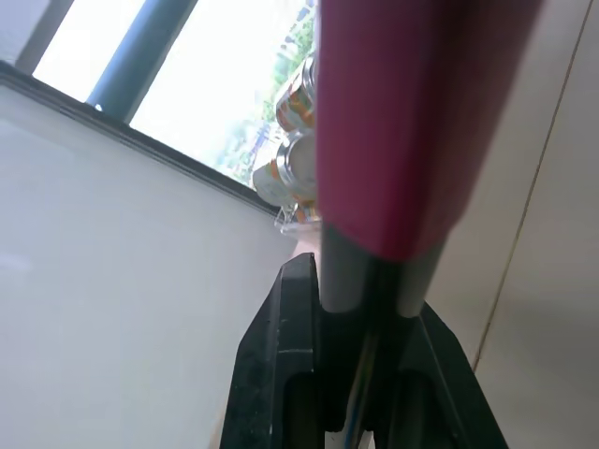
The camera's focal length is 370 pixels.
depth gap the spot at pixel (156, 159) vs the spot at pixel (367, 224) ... 0.585 m
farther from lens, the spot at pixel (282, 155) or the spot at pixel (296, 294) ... the spot at pixel (282, 155)
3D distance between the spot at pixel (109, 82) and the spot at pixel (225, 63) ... 0.239 m
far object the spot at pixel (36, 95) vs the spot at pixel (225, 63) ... the spot at pixel (225, 63)
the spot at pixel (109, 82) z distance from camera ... 0.685 m
